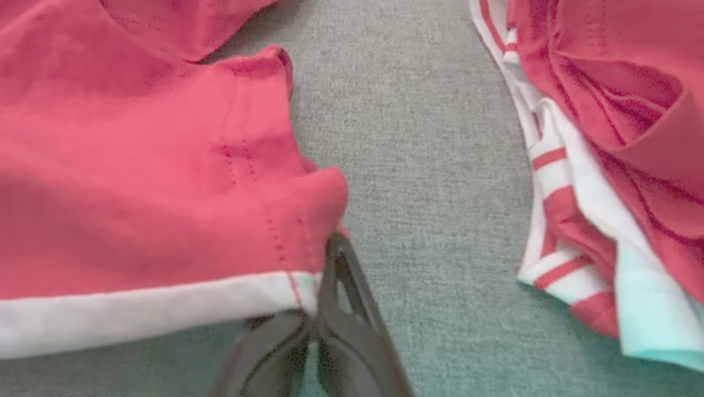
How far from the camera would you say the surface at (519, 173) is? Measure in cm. 16.8 cm
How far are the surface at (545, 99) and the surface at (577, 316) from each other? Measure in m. 0.069 m
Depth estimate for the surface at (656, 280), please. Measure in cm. 11.5 cm
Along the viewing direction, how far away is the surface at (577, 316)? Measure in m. 0.129 m
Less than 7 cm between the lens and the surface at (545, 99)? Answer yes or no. no
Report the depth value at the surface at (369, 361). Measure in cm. 7.3 cm
